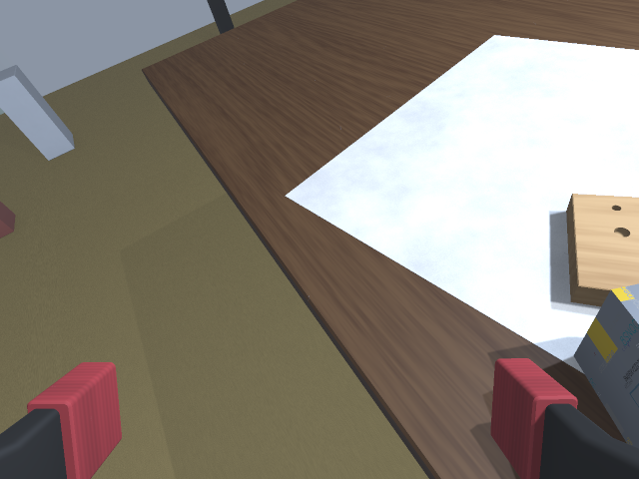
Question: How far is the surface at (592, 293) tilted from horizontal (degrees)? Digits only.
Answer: 90

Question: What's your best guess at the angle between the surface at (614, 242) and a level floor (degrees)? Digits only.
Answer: 0

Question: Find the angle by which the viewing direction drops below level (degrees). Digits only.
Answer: 45

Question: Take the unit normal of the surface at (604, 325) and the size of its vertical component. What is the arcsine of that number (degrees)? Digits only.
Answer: 0

